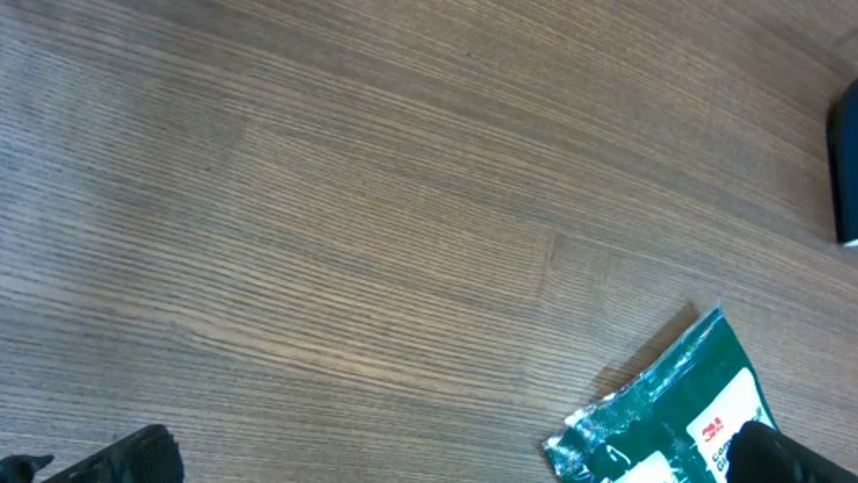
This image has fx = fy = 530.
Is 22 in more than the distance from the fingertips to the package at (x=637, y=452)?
Yes
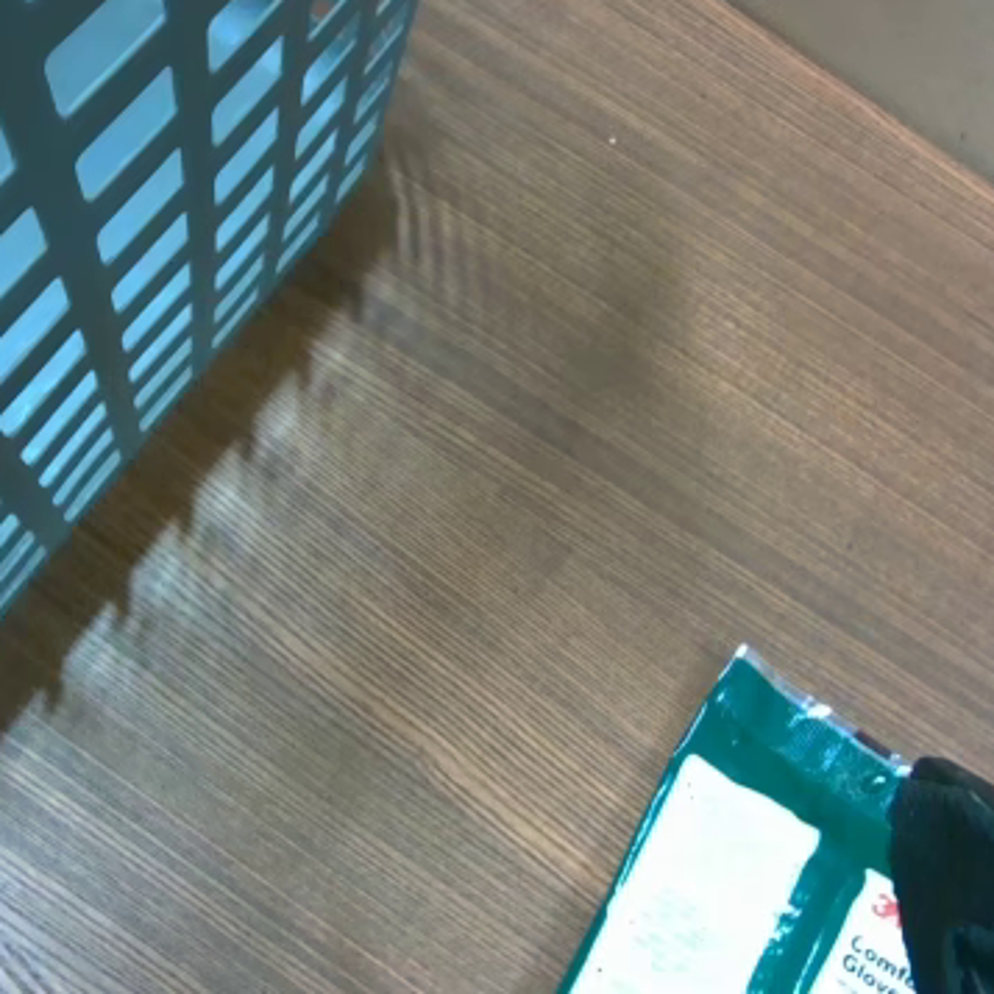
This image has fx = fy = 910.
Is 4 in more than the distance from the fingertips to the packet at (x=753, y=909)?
No
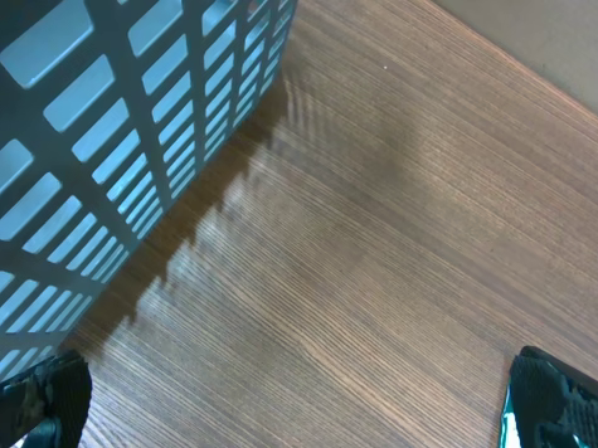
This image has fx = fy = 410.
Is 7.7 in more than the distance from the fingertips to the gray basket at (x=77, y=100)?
Yes
